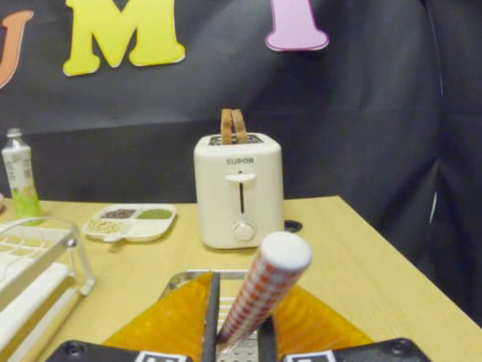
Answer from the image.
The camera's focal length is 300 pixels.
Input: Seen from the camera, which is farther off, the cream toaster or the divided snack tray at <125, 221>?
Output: The divided snack tray.
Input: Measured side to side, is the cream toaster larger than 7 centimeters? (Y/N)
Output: Y.
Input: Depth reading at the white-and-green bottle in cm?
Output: 46.2 centimeters.
